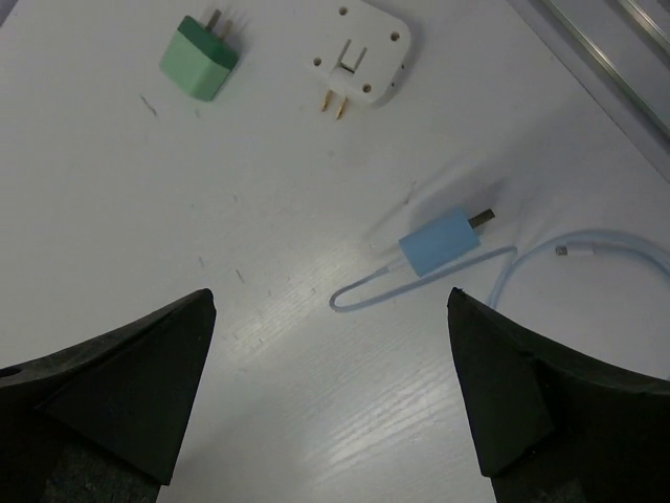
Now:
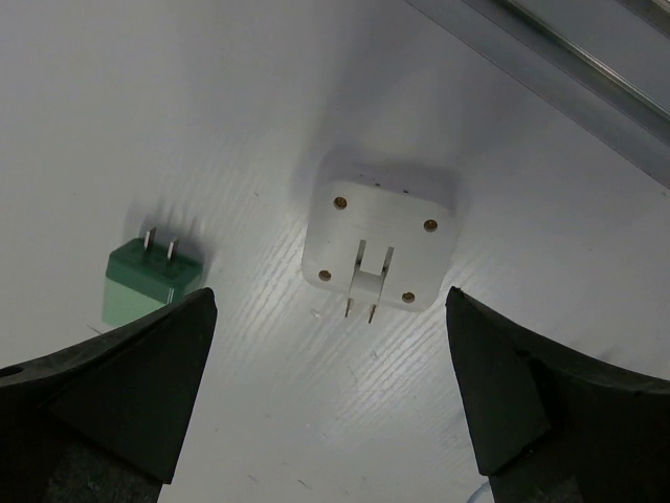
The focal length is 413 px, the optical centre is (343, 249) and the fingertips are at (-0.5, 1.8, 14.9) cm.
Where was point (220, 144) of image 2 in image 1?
out of view
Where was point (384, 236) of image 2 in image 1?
[363, 38]
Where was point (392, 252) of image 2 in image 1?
[365, 51]
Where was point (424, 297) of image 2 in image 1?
[377, 89]
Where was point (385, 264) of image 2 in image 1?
[358, 60]
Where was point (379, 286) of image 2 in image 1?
[349, 77]
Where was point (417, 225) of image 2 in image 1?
[386, 34]
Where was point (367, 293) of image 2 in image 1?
[340, 82]
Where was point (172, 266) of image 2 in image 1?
[221, 43]
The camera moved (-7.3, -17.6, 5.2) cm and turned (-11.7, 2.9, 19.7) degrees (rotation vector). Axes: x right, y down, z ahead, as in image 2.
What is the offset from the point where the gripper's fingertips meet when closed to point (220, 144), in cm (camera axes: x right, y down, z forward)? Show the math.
Same point in image 1: out of view, so can't triangulate
Depth ~ 19.3 cm
Right of the camera = (x - centre x) * depth / focal length = (220 - 343) * 19.3 / 413 = -5.7 cm
Down from the camera = (y - centre y) * depth / focal length = (144 - 249) * 19.3 / 413 = -4.9 cm
Offset = (right, down, depth) - fingertips = (-5.7, -4.9, 19.3) - (-0.5, 1.8, 14.9) = (-5.2, -6.7, 4.4) cm
Would closing now pinch that exact spot? no
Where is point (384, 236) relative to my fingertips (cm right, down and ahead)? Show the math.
Same point in image 1: (363, 38)
Lens distortion: small
Corrected for the turn = (363, 38) rotated by (11.7, -2.9, -19.7) degrees = (245, -71)
Shift in y = -71 - 236 = -307 px
Pixels from centre = -71 - 249 = -320 px
Depth = (focal length * move down - pixels from centre * move ahead) / shift = (413 * (-17.6) - (-320) * 5.2) / (-307) = (-7268.8 - (-1664)) / (-307) = -5604.8 / (-307) = 18.3 cm
Right of the camera = (x - centre x) * depth / focal length = (384 - 343) * 18.3 / 413 = 1.8 cm
Down from the camera = (y - centre y) * depth / focal length = (236 - 249) * 18.3 / 413 = -0.6 cm
Offset = (right, down, depth) - fingertips = (1.8, -0.6, 18.3) - (-0.5, 1.8, 14.9) = (2.3, -2.4, 3.4) cm
Would closing now pinch that exact spot? no
